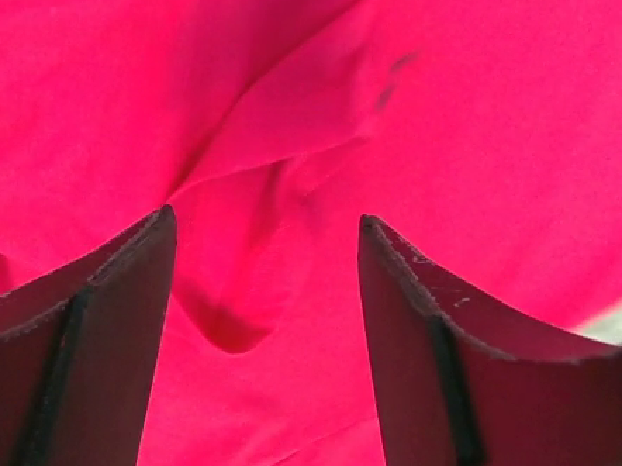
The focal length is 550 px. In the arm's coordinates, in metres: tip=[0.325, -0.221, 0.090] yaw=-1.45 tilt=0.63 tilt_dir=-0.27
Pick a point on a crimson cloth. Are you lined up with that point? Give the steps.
Crimson cloth: at (460, 30)
Where the gripper would land if it went straight down: (224, 151)
Gap right in the image ≈ 0.100 m
Gap up in the image ≈ 0.045 m
Image right, in the arm's axes = (cos(yaw), sin(yaw)) = (cos(-1.45), sin(-1.45)) = (0.121, -0.993)
Image up, in the arm's axes = (-sin(yaw), cos(yaw)) = (0.993, 0.121)
Move = gap right × image right + gap up × image up = 0.100 × (0.121, -0.993) + 0.045 × (0.993, 0.121) = (0.057, -0.094) m
Goal = tip + move = (0.325, -0.221) + (0.057, -0.094) = (0.382, -0.315) m
Length of the move = √(0.057² + (-0.094)²) = 0.110 m
Lined up (within 0.02 m)? 0.110 ≥ 0.02, so no
